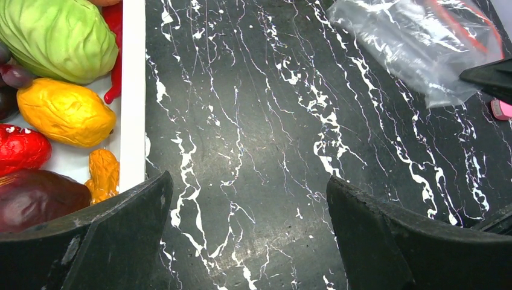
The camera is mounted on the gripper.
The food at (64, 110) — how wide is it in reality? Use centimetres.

My estimate is 5.8 centimetres.

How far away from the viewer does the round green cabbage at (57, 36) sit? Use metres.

0.230 metres or so.

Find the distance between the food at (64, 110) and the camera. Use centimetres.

Approximately 24.8 centimetres.

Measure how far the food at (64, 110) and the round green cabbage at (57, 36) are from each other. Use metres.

Roughly 0.066 metres in a straight line.

